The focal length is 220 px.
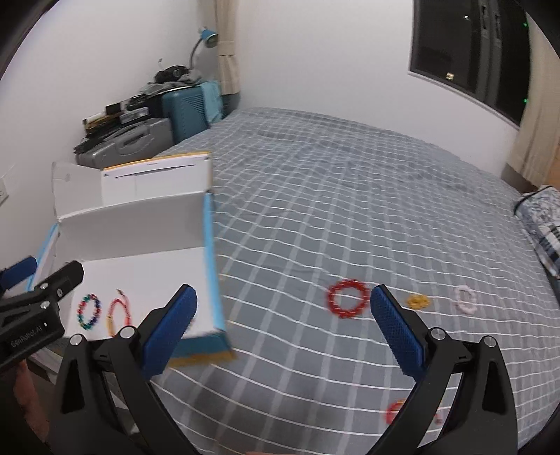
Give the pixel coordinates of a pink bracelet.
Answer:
[465,299]

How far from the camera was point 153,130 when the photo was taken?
73.2 cm

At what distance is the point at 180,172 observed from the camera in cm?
50.6

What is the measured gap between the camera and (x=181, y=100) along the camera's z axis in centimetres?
80.6

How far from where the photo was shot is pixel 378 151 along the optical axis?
84.8cm

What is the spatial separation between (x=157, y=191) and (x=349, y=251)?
49.2cm

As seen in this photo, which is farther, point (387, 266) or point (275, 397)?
point (387, 266)

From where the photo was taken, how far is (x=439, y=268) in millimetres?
383

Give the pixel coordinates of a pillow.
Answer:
[542,224]

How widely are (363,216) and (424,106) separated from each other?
863 mm

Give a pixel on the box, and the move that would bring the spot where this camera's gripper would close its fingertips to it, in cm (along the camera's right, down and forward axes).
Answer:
(140, 224), offset (-25.8, -4.4, 18.8)

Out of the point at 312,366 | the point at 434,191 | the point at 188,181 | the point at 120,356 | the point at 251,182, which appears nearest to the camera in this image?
the point at 120,356

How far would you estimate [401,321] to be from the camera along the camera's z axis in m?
0.076

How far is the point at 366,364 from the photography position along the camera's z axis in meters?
0.246

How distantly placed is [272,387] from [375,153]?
91.3cm

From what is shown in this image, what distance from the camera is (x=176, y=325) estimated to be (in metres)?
0.080

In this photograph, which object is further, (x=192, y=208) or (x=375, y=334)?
(x=192, y=208)

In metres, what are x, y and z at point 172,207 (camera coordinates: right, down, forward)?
(-0.188, -0.034, 0.322)

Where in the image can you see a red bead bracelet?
[348, 298]

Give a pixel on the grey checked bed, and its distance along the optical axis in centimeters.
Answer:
(349,210), 53.0 centimeters

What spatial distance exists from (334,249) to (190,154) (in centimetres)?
43.5

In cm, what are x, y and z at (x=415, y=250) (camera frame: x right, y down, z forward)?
(29.5, 5.0, 42.6)
